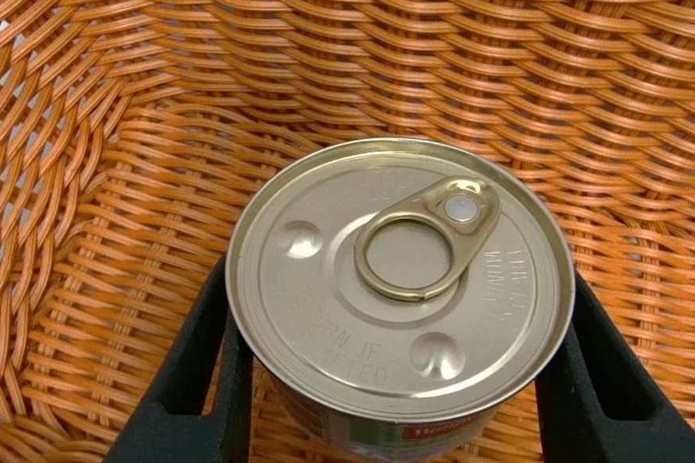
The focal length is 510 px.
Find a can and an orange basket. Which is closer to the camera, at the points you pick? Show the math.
Can: at (402, 275), depth ≈ 9.8 cm
Orange basket: at (69, 125), depth ≈ 16.6 cm
Compare the depths: 9.8 < 16.6
Closer to the camera: can
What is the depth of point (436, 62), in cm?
15.1
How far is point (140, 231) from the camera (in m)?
0.176
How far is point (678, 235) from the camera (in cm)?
17.8
